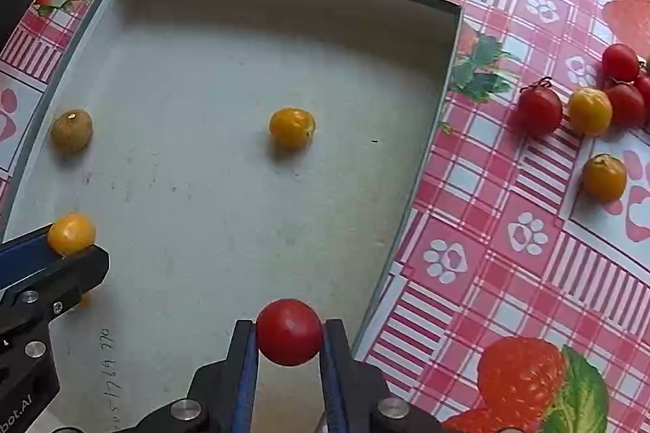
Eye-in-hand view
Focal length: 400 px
width across the red cherry tomato @ (287, 324)	1.9 centimeters
